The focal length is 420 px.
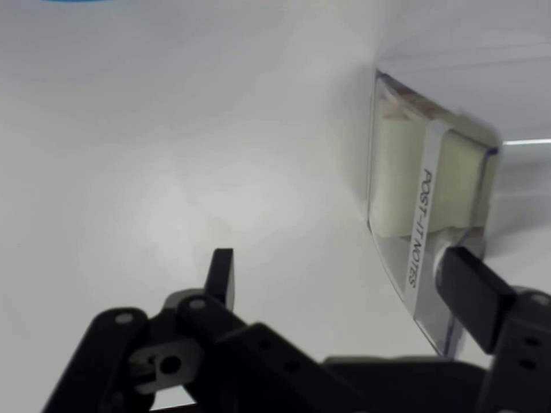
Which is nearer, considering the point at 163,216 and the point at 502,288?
the point at 502,288

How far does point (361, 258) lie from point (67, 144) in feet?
0.72

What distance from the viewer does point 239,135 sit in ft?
0.87

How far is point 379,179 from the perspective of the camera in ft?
0.89

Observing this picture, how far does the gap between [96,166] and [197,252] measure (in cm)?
9.2

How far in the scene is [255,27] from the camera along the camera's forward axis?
23.4cm

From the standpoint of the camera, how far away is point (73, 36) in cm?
22.5

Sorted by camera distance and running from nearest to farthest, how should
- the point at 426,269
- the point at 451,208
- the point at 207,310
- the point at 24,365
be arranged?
the point at 207,310
the point at 451,208
the point at 426,269
the point at 24,365

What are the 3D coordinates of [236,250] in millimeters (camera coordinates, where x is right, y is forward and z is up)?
(-29, 310, -33)

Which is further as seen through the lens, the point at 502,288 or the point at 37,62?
the point at 37,62

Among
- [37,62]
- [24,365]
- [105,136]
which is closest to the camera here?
[37,62]

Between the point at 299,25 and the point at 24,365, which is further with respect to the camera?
the point at 24,365

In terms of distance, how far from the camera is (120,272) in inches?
12.11

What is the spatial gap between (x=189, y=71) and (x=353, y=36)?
0.315 ft

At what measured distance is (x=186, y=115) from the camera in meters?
0.25

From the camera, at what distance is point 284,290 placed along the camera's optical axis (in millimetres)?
335

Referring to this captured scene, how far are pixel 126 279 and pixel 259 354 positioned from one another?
24.9cm

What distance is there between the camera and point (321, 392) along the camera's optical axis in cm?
7.6

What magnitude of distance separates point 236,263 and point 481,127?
20.7 centimetres

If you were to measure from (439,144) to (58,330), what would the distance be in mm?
312

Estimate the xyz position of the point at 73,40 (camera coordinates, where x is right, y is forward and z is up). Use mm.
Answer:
(-110, 226, 90)

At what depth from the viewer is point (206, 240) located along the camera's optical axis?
302 mm

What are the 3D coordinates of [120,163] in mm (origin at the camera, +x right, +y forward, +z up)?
(-99, 264, 27)
